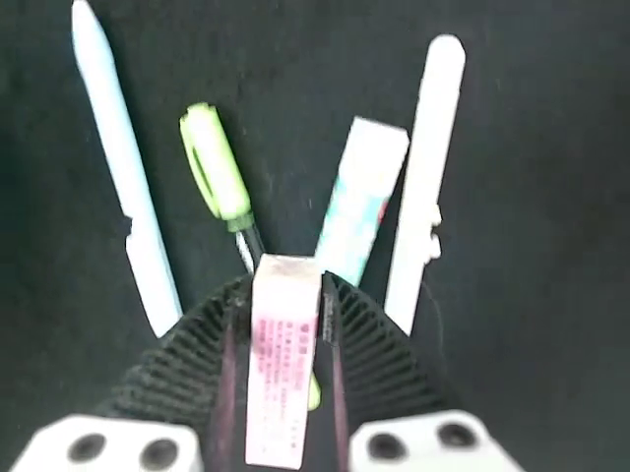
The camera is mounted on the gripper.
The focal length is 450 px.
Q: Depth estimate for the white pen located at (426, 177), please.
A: Approximately 17.5 cm
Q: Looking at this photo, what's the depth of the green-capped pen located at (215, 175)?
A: Approximately 16.7 cm
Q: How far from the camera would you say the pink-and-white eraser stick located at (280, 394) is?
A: Approximately 12.9 cm
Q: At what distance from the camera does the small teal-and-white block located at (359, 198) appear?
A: Approximately 17.0 cm
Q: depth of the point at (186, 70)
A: Approximately 16.1 cm
